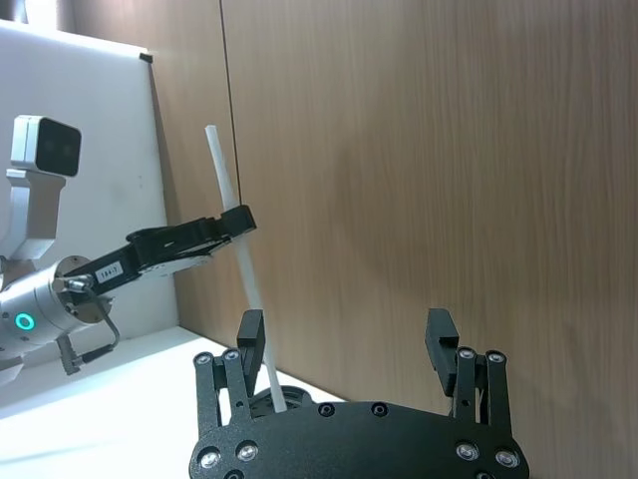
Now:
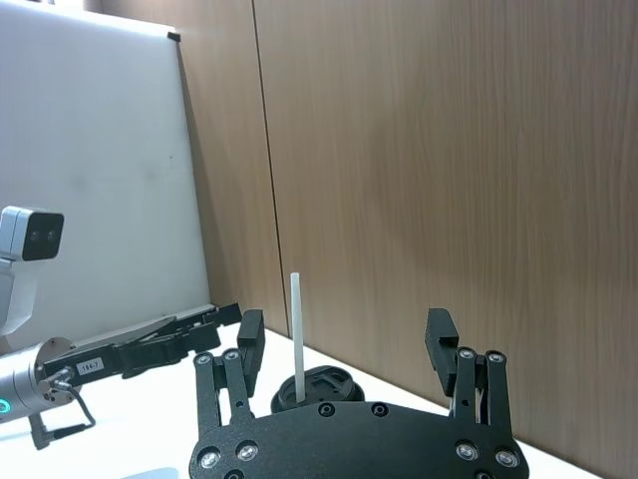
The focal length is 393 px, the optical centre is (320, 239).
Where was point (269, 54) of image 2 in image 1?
[238, 77]
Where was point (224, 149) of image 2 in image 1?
[194, 169]
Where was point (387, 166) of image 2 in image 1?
[350, 186]
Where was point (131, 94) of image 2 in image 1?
[100, 113]
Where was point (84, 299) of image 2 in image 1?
hidden
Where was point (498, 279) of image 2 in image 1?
[456, 297]
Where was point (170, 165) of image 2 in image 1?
[139, 184]
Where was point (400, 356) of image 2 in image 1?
[365, 375]
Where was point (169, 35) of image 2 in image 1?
[142, 56]
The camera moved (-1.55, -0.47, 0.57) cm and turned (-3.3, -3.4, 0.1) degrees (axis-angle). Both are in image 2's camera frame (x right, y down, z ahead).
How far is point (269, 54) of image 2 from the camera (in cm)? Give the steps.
In image 1: (238, 77)
Lens distortion: small
Without the rotation = (238, 77) rotated by (3.3, 3.4, -0.1) degrees = (260, 52)
Disparity in x = 260 - 269 = -9 px, too small to triangulate
Estimated depth ≈ 63.8 cm
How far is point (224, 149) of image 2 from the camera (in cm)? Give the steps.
In image 1: (194, 169)
Lens distortion: small
Without the rotation = (194, 169) rotated by (3.3, 3.4, -0.1) degrees = (218, 147)
Disparity in x = 218 - 224 = -6 px, too small to triangulate
Estimated depth ≈ 81.4 cm
